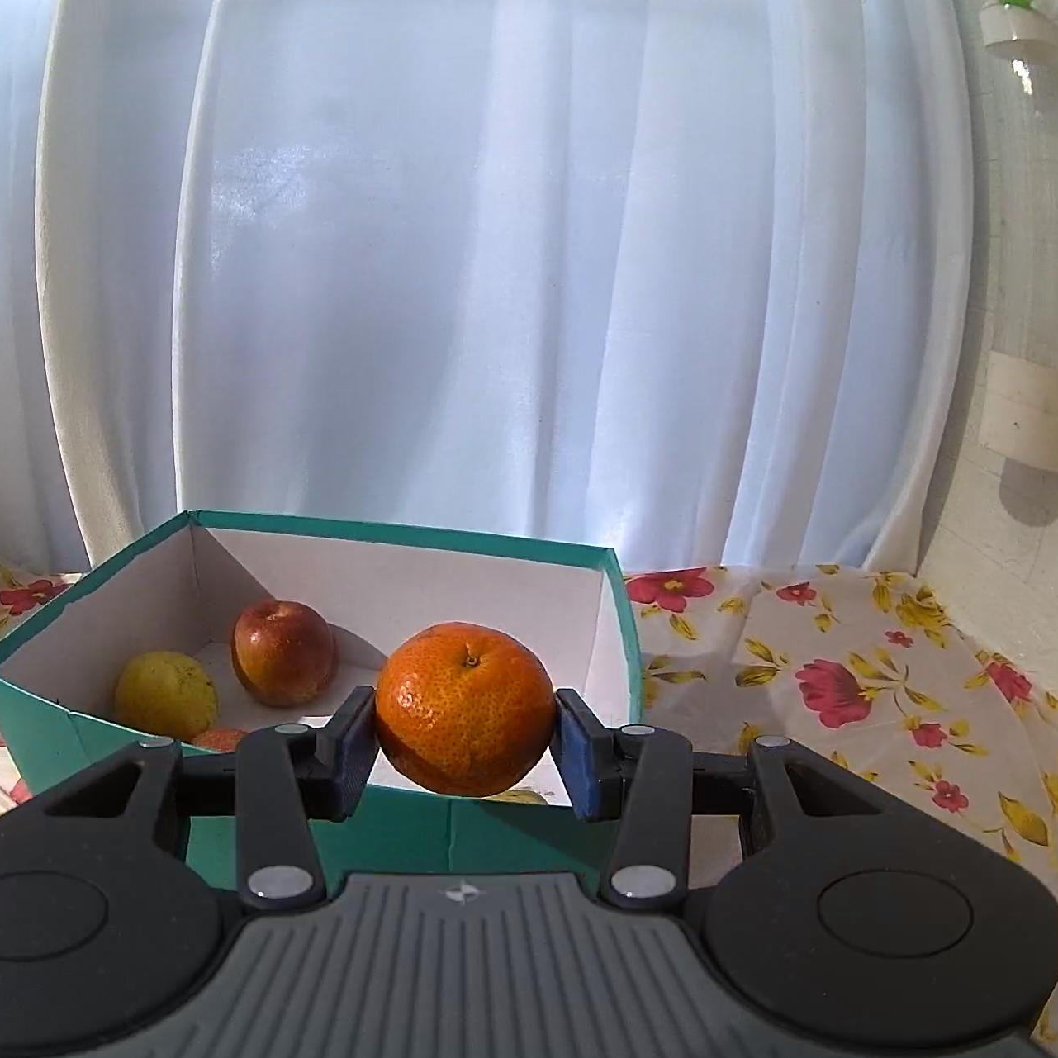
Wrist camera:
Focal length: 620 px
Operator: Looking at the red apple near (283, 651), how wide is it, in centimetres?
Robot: approx. 6.9 centimetres
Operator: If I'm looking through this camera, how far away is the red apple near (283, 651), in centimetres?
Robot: approx. 35.9 centimetres
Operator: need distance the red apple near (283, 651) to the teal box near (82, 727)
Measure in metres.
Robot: approx. 0.163 metres
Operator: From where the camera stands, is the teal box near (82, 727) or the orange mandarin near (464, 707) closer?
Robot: the orange mandarin
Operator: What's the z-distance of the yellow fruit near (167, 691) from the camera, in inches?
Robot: approx. 12.4 inches
